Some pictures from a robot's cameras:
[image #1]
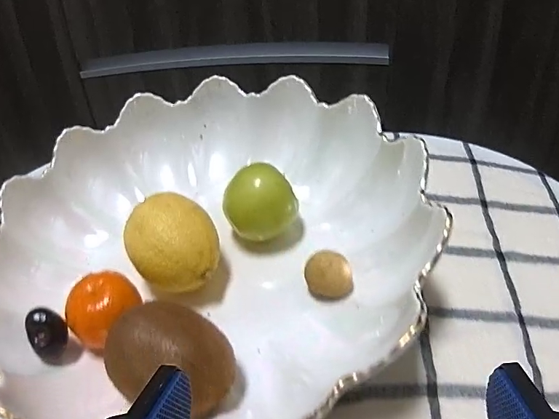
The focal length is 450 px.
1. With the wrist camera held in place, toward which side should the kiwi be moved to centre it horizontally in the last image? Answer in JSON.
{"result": "right"}
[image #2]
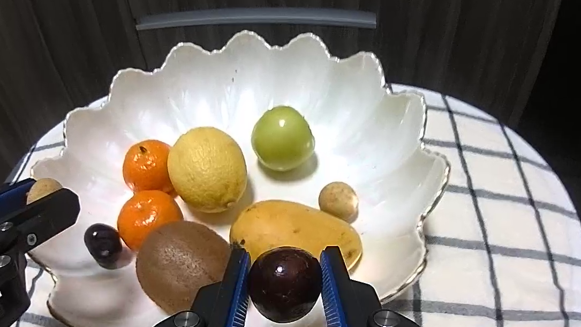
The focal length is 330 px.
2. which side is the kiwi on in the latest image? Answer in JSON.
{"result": "left"}
